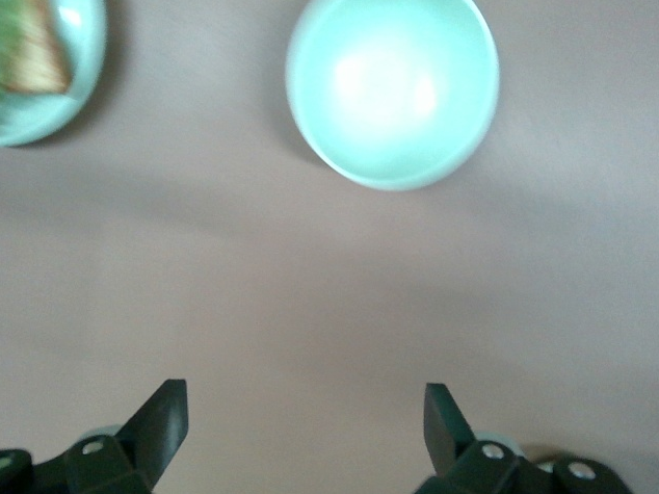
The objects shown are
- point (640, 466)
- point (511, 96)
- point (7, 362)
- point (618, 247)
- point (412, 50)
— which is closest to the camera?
point (412, 50)

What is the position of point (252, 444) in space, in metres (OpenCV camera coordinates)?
(-0.084, 0.214, 0.431)

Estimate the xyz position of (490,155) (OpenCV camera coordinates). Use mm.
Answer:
(134, -76, 334)

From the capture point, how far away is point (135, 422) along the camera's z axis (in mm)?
117

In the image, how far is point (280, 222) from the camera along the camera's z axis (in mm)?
351

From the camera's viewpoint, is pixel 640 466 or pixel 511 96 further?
pixel 640 466

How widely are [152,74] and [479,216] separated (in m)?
0.291

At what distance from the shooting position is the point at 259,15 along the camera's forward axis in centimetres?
29.9

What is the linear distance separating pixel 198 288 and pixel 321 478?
0.859 ft

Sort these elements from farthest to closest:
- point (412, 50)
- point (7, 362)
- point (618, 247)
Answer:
point (7, 362) → point (618, 247) → point (412, 50)

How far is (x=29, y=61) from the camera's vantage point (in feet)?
0.933

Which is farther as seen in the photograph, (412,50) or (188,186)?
(188,186)

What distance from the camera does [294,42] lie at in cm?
30.6

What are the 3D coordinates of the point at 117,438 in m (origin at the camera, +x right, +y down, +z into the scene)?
(-0.060, 0.055, 0.114)

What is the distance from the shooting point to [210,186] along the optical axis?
339 millimetres

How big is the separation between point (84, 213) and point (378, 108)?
263mm

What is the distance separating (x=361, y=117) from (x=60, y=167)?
25.1 cm

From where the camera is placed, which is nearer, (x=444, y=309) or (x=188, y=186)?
(x=188, y=186)

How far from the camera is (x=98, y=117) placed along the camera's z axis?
321 mm

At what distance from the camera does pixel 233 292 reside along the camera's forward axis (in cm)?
37.1

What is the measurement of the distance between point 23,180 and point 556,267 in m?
0.473

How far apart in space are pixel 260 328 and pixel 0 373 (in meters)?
0.267

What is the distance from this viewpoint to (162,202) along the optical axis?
343 millimetres
